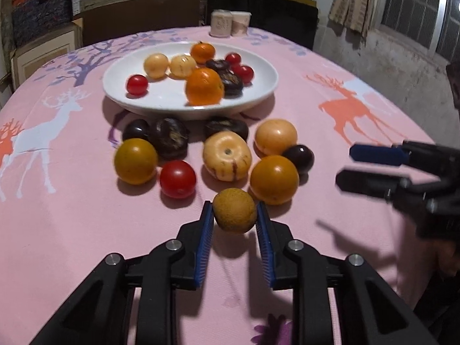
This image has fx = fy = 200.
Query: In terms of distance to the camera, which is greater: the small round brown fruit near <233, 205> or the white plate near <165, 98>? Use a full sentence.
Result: As for the small round brown fruit near <233, 205> and the white plate near <165, 98>, the farther away is the white plate.
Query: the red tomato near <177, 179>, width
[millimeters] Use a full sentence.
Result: The physical width of the red tomato near <177, 179> comes out to 27 mm.
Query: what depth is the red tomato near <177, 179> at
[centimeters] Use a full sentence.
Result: The camera is separated from the red tomato near <177, 179> by 14.0 cm.
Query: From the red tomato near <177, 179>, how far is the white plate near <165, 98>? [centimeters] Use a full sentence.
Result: distance from the red tomato near <177, 179> to the white plate near <165, 98> is roughly 14.5 cm
